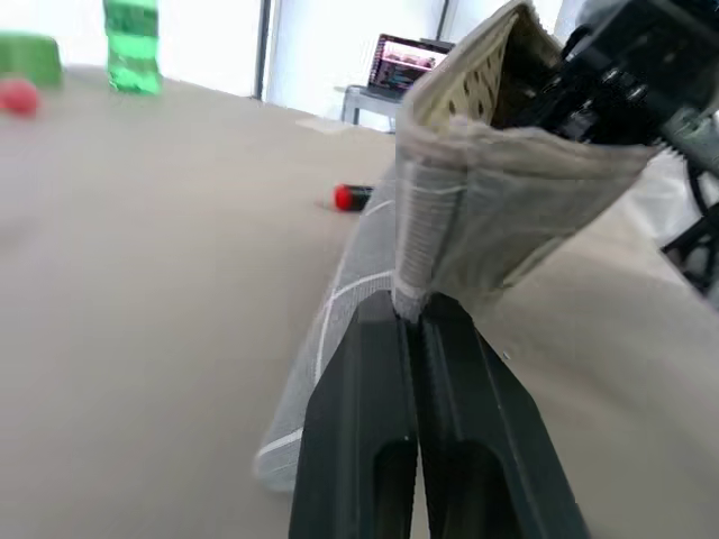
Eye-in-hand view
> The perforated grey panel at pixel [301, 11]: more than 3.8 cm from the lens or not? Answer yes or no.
not visible
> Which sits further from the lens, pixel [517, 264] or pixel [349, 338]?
pixel [517, 264]
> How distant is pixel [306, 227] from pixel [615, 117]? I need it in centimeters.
18.8
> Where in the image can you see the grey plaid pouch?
[494, 191]
